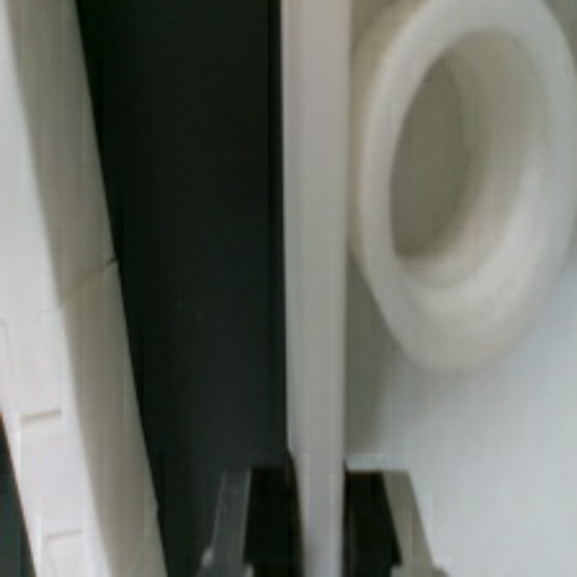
Can you tell me which is farther away, pixel (173, 96) or pixel (524, 387)? Format: JSON
Answer:
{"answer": "pixel (173, 96)"}
how far away is pixel (524, 387) from pixel (245, 150)
In cm, please. Format: JSON
Answer:
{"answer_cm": 8.0}
From this vantage point, how far off is pixel (135, 57) in cm? Format: JSON
Answer:
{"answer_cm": 11.9}
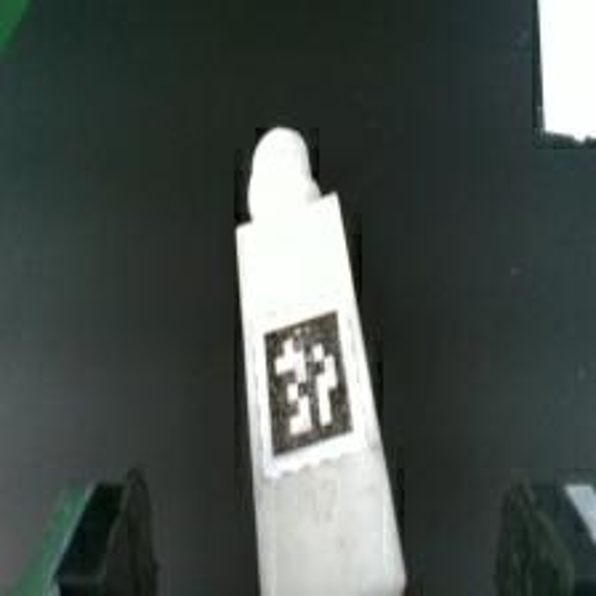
Can you tell me which is farther away, pixel (424, 360) or pixel (264, 278)? Format: JSON
Answer:
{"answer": "pixel (424, 360)"}
how far away is pixel (246, 419) from pixel (238, 142)
In cm, please. Format: JSON
Answer:
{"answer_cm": 7.0}
From this vantage point, how far off is pixel (216, 264) in cm? Format: JSON
Answer:
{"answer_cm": 15.4}
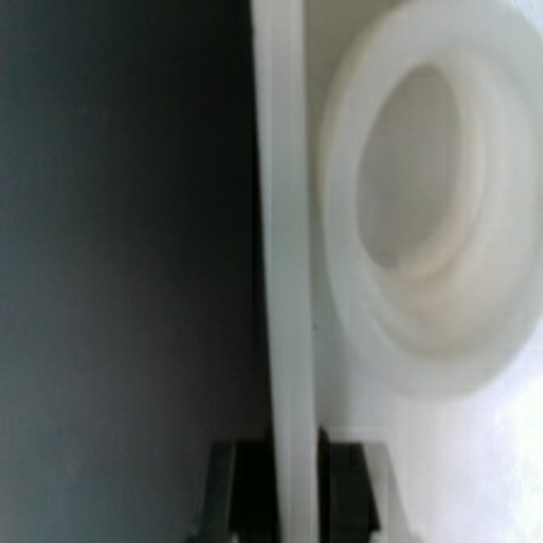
how far away is pixel (83, 151) from pixel (37, 248)
In cm, please. Format: JSON
Answer:
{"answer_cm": 2.2}
From this vantage point, how far off is pixel (25, 229) in cm? Format: JSON
Answer:
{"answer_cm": 10.7}
